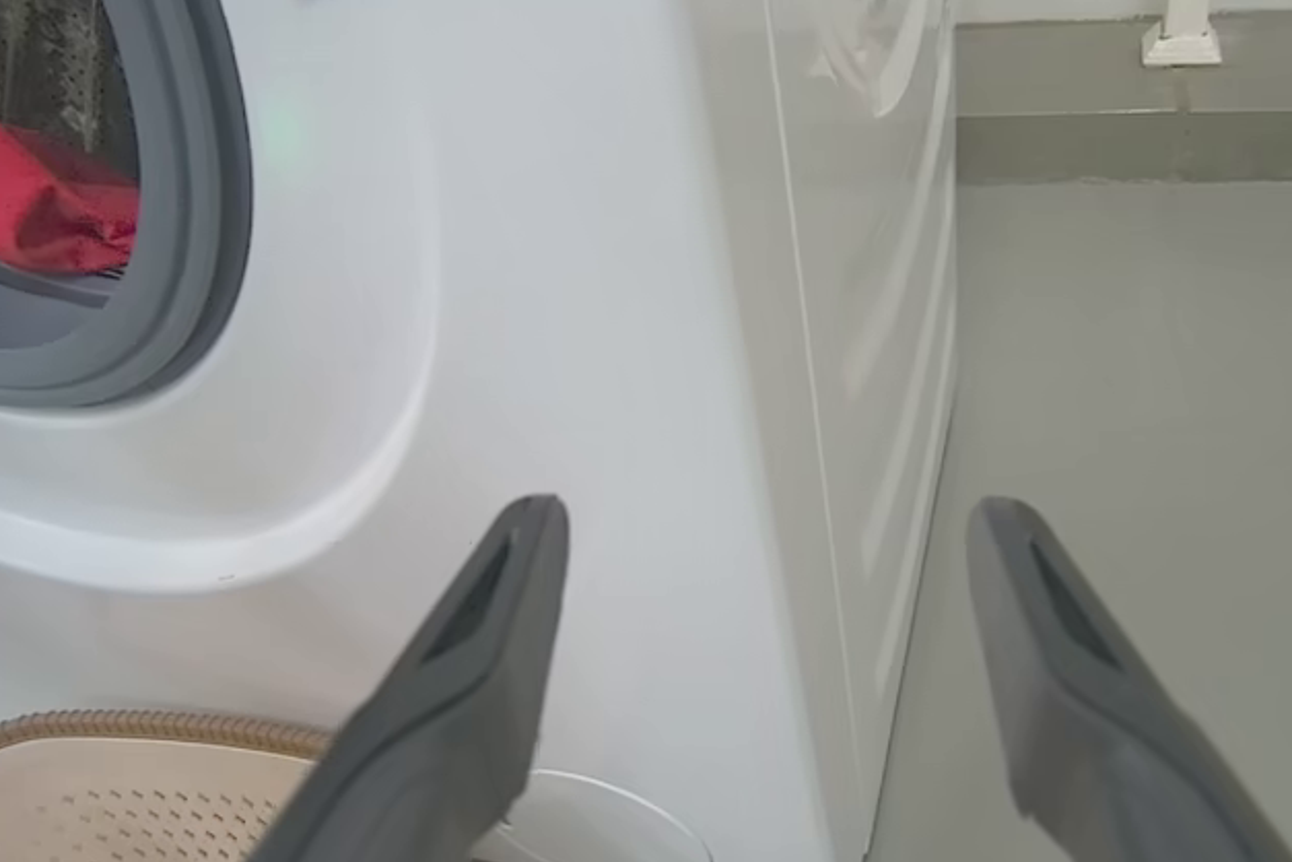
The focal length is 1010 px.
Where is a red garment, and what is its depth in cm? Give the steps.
Location: (52, 201)
Opposite edges: (24, 270), (73, 147)
Size in the image = √((73 - 24)² + (270 - 147)²) = 132 px
Physical size ≈ 5.3 cm
Depth = focal length × physical size / size in the image = 1010 × 5.3 / 132 = 40.6 cm
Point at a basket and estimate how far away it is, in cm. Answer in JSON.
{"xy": [71, 830], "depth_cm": 46.5}
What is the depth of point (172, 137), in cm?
25.7
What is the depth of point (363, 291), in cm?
27.7
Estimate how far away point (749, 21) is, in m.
0.218
